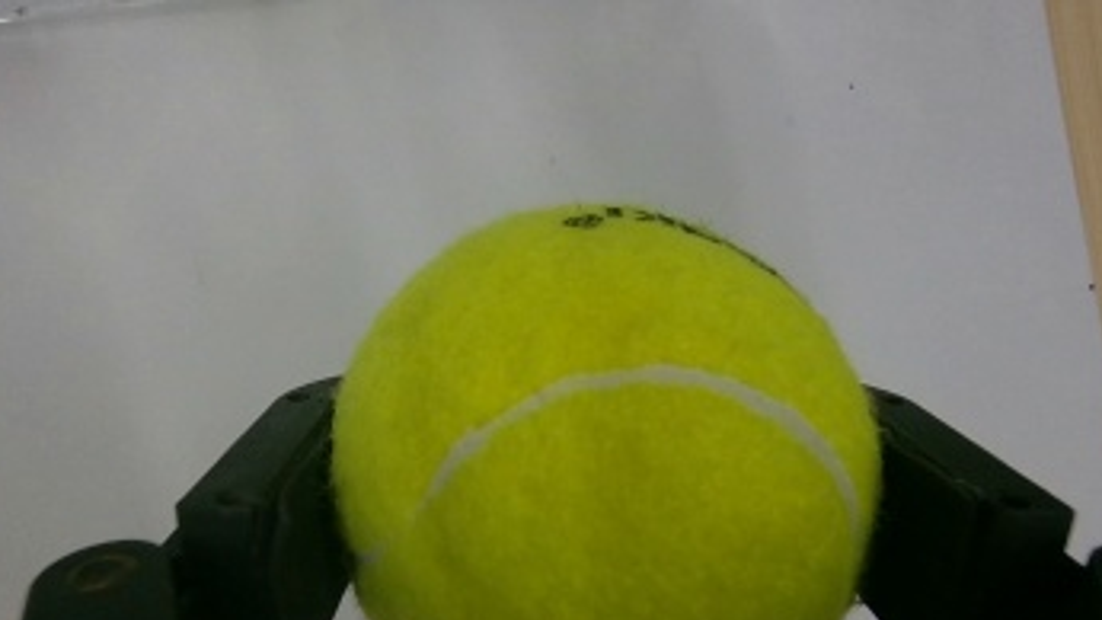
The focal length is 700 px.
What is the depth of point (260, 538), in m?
0.066
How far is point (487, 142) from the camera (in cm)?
20.9
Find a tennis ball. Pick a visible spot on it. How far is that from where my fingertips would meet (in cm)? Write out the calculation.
Where the fingertips would meet: pixel (584, 423), depth ≈ 11.2 cm
Tennis ball: pixel (608, 436), depth ≈ 6.4 cm
Forward = object depth − fingertip depth = 6.4 − 11.2 = -4.8 cm
Right of the fingertips ≈ -0.2 cm
Down from the fingertips ≈ -0.2 cm
Total distance = √(forward² + right² + down²) = √((-4.8)² + (-0.2)² + (-0.2)²) = 4.8 cm
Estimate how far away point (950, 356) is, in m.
0.244
